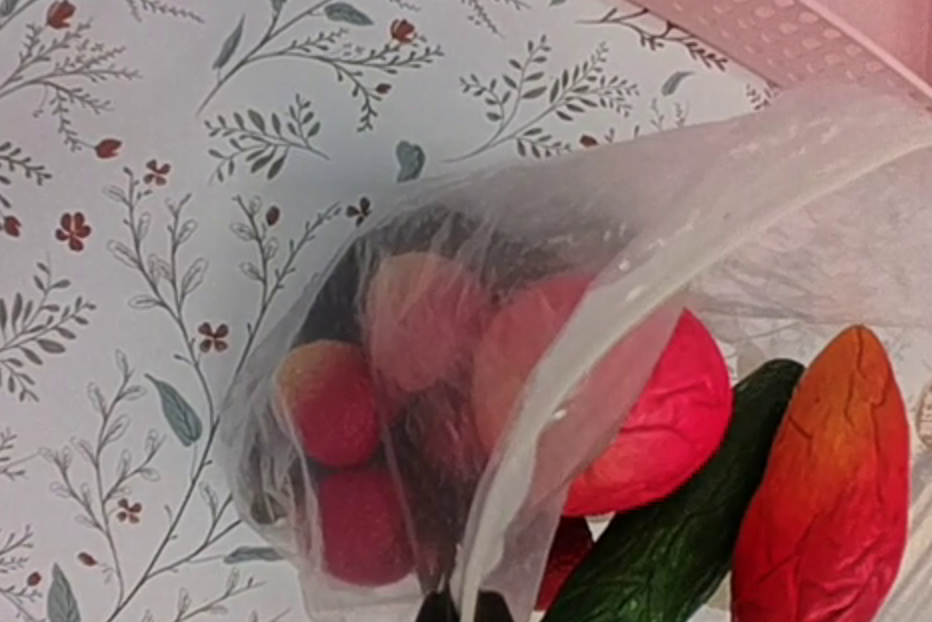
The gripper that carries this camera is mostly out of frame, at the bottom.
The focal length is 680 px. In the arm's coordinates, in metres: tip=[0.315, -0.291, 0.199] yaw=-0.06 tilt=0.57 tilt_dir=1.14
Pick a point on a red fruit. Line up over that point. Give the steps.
Red fruit: at (333, 423)
Going straight down, the gripper lands at: (388, 481)
Offset right in the image ≈ -0.015 m
Offset up in the image ≈ 0.016 m
Image right, in the arm's axes = (cos(yaw), sin(yaw)) = (cos(-0.06), sin(-0.06)) = (0.998, -0.060)
Image up, in the arm's axes = (-sin(yaw), cos(yaw)) = (0.060, 0.998)
Move = offset right × image right + offset up × image up = -0.015 × (0.998, -0.060) + 0.016 × (0.060, 0.998) = (-0.014, 0.017) m
Goal = tip + move = (0.315, -0.291) + (-0.014, 0.017) = (0.301, -0.274) m
Length of the move = √((-0.014)² + 0.017²) = 0.022 m
Lined up already (within 0.02 m)? 0.022 ≥ 0.02, so no
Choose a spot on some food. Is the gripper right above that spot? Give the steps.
Food: at (825, 523)
Going straight down, the gripper lands at: (388, 481)
Offset right in the image ≈ 0.102 m
Offset up in the image ≈ -0.008 m
Image right, in the arm's axes = (cos(yaw), sin(yaw)) = (cos(-0.06), sin(-0.06)) = (0.998, -0.060)
Image up, in the arm's axes = (-sin(yaw), cos(yaw)) = (0.060, 0.998)
Move = offset right × image right + offset up × image up = 0.102 × (0.998, -0.060) + (-0.008) × (0.060, 0.998) = (0.101, -0.014) m
Goal = tip + move = (0.315, -0.291) + (0.101, -0.014) = (0.416, -0.305) m
Length of the move = √(0.101² + (-0.014)²) = 0.102 m
Lined up (within 0.02 m)? 0.102 ≥ 0.02, so no
